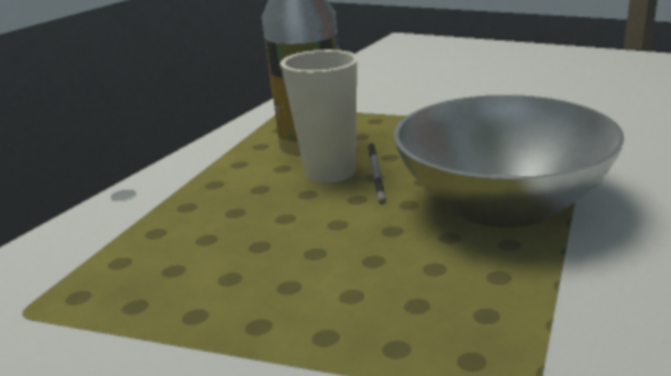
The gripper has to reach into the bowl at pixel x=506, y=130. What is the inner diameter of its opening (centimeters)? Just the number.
17.5

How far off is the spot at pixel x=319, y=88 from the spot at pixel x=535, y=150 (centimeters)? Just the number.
20.0

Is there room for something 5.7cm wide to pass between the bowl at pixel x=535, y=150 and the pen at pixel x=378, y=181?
no

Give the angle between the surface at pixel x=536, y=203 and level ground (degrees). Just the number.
56

